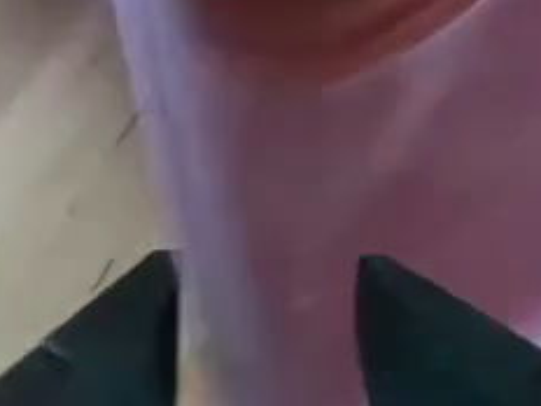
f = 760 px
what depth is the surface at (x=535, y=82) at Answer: Approximately 18.9 centimeters
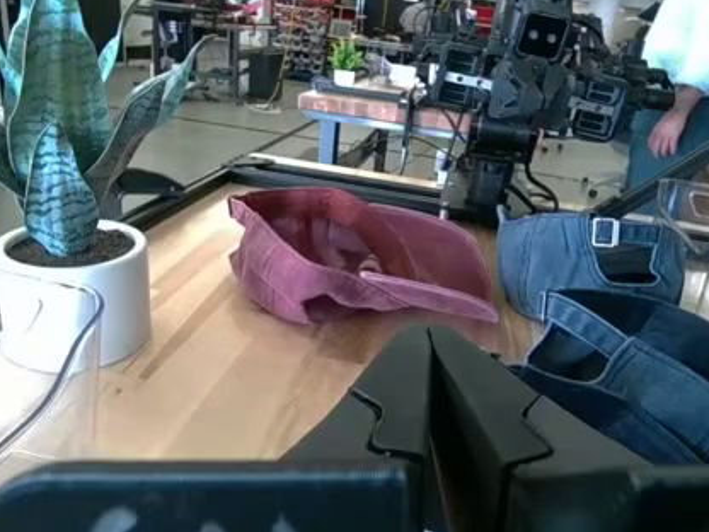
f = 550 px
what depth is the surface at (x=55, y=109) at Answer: Approximately 32.8 centimeters
